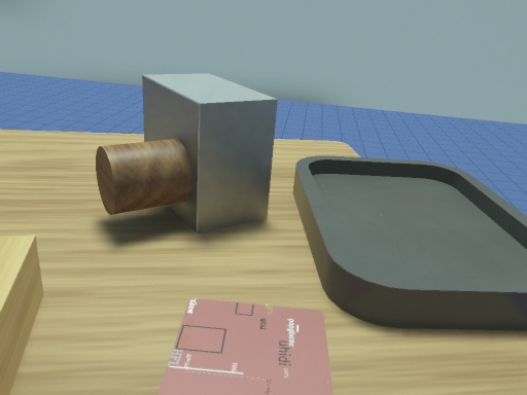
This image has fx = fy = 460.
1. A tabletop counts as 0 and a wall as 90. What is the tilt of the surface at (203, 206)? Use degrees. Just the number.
90
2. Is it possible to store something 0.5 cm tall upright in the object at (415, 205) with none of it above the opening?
yes
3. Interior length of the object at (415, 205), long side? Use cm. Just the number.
14.0
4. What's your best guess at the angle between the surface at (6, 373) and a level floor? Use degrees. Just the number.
90
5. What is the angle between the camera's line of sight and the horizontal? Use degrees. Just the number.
23
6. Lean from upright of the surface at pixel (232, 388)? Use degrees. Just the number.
90
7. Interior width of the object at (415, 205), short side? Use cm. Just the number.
10.0
